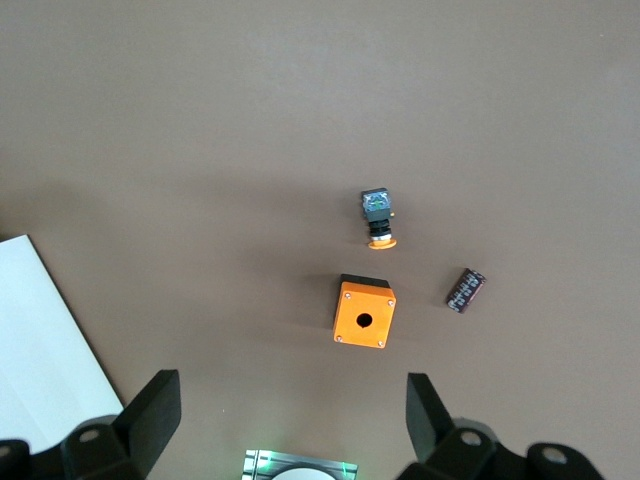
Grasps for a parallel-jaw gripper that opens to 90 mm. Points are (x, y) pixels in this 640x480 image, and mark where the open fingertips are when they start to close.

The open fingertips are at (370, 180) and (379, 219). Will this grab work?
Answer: No

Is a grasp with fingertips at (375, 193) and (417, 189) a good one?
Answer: No

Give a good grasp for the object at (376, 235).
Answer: [[359, 220], [398, 213]]

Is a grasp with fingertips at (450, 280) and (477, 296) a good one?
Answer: Yes

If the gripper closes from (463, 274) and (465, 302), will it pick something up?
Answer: No

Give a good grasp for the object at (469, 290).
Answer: [[443, 282], [483, 296]]

